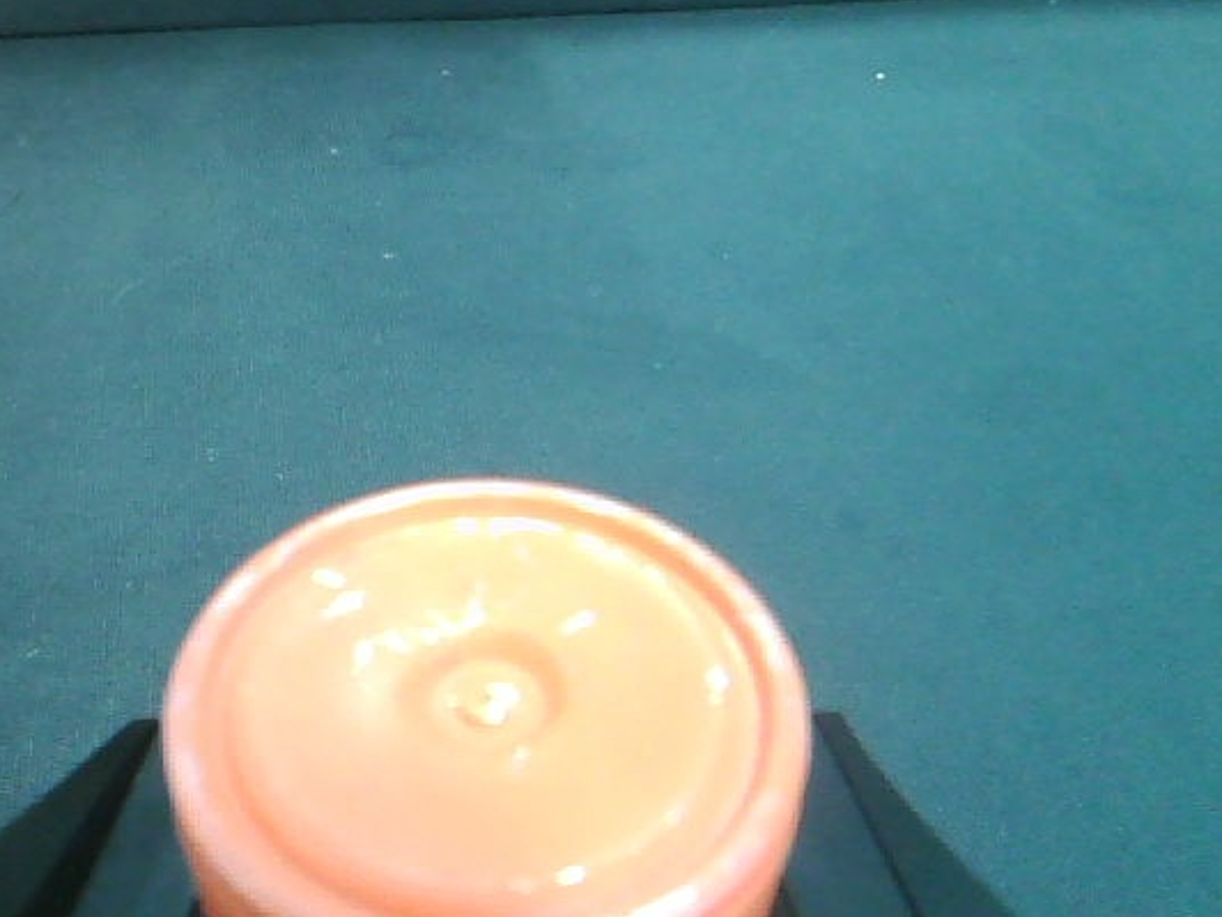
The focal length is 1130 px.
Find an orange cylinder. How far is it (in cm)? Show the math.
Location: (485, 725)
Opposite edges: (168, 774), (805, 774)
Span in pixels = 805 - 168 = 637 px
Physical span ≈ 4.4 cm
Distance from the camera = focal length × physical span / span in pixels = 1130 × 4.4 / 637 = 7.8 cm
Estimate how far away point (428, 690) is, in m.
0.084
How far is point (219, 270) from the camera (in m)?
0.645
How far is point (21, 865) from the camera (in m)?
0.084
